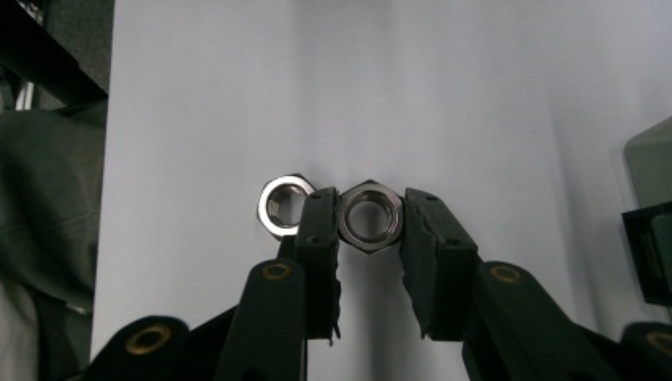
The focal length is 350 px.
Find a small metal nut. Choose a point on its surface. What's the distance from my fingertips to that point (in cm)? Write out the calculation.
Where the fingertips would meet: at (362, 210), depth: about 11.2 cm
Small metal nut: at (370, 192), depth: about 9.4 cm
Ahead = object depth - fingertip depth = 9.4 - 11.2 = -1.8 cm
Right of the fingertips: about 0.1 cm
Down from the fingertips: about -0.6 cm
Distance = sqrt(ahead^2 + right^2 + down^2) = sqrt((-1.8)^2 + 0.1^2 + (-0.6)^2) = 1.9 cm
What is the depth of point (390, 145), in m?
0.13
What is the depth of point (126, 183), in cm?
13.8
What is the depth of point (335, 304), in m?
0.08
